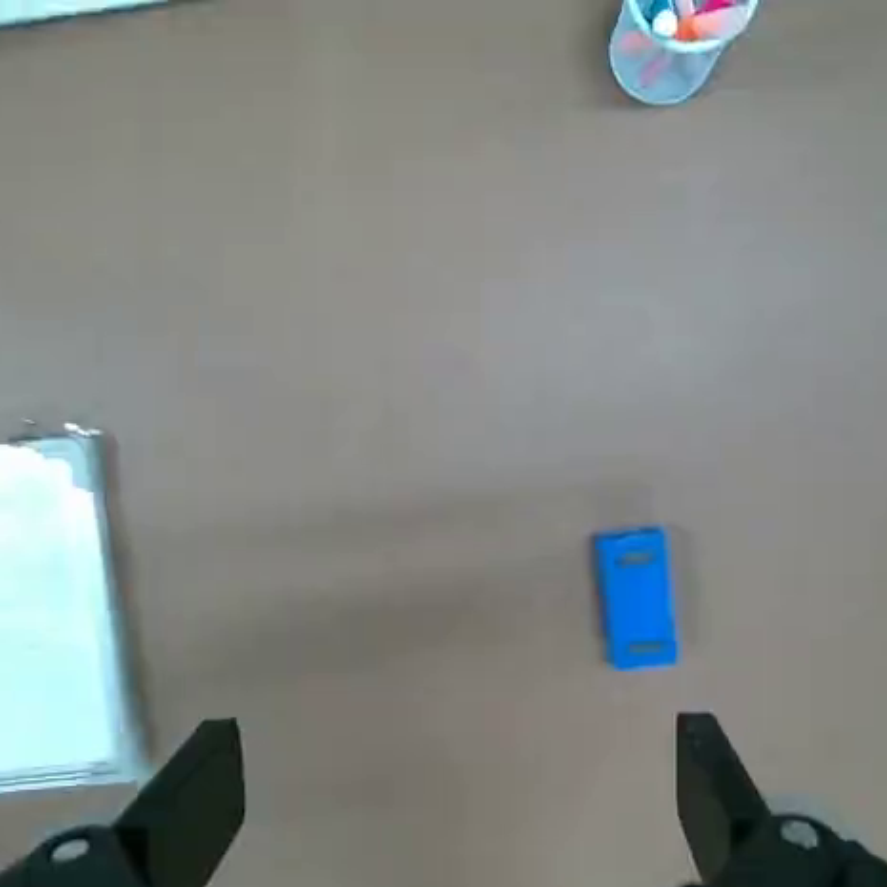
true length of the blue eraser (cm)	10.9
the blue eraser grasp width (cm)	5.6
